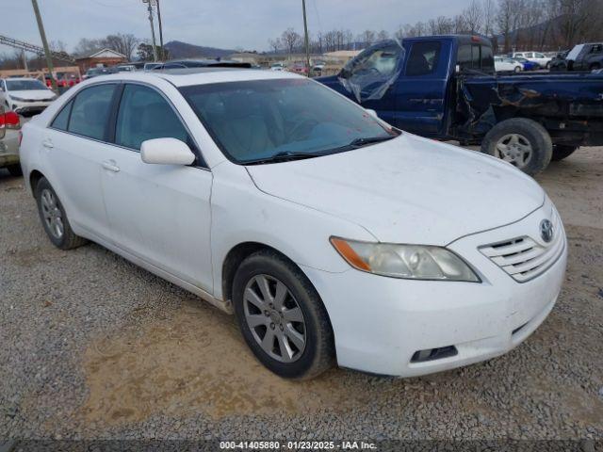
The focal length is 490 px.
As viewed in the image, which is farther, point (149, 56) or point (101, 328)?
point (149, 56)

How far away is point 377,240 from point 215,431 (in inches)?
46.9

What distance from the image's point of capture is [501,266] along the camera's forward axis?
7.18 feet

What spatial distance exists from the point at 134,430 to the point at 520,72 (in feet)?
23.0

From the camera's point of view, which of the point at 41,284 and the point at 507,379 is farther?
the point at 41,284

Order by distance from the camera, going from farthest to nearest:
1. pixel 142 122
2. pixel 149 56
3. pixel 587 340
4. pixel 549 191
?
pixel 149 56 → pixel 549 191 → pixel 142 122 → pixel 587 340

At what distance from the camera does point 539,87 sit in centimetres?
608

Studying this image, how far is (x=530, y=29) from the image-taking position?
2781 inches

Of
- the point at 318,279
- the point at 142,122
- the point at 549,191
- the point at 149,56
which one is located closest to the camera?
the point at 318,279

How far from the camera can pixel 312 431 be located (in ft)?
7.52

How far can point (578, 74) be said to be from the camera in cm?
598

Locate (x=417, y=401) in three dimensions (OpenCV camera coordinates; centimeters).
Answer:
(59, 89, 247)

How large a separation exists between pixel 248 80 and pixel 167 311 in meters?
1.72

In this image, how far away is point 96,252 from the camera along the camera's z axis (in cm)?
454

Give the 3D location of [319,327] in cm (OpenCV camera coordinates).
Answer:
(9, 48, 230)

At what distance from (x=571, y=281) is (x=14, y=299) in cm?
417

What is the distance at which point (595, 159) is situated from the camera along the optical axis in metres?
7.79

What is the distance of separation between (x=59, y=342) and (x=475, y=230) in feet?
8.46

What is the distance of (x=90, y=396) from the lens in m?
2.58

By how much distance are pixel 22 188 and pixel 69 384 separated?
18.6 feet

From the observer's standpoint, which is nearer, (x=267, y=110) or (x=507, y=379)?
(x=507, y=379)

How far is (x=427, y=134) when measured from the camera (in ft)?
23.8

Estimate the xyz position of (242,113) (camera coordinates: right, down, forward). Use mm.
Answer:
(-377, -722, 3129)
